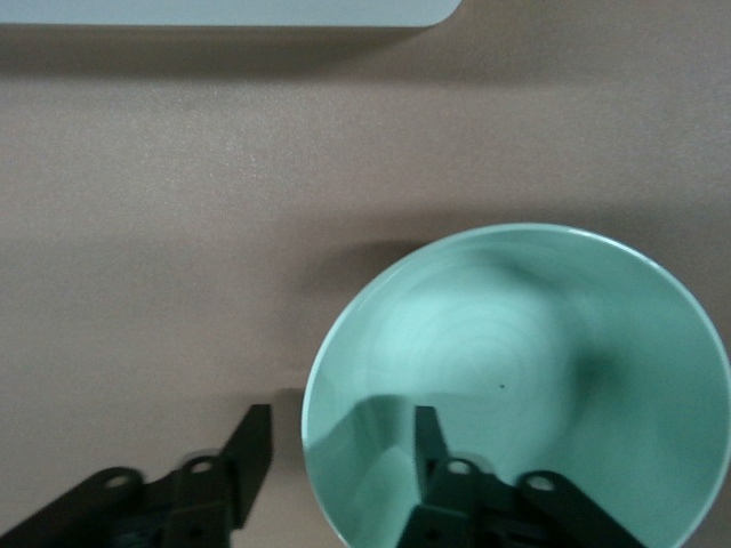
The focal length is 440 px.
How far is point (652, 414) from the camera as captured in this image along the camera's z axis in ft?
0.469

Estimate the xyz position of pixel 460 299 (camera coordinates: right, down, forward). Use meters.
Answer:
(0.033, 0.008, 0.162)

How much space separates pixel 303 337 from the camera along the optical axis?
0.545 feet

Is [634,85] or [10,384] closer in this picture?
[634,85]

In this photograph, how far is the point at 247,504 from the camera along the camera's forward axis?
130mm

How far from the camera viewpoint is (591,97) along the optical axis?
148mm

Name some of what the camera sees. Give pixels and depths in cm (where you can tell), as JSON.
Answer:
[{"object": "bowl", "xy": [514, 344], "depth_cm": 16.5}, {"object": "clear box", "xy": [227, 10]}]

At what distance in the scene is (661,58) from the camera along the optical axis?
0.478 ft

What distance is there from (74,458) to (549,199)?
0.688ft

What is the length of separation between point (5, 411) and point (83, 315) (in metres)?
0.054

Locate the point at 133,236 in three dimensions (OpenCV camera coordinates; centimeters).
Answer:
(-8.6, -1.5, 16.0)

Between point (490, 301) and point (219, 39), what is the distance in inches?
5.13

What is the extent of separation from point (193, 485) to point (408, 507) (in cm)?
8.3

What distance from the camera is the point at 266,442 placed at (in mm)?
153

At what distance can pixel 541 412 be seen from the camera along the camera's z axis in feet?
0.557

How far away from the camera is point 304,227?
0.520 ft

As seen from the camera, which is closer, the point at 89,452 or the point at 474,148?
the point at 474,148
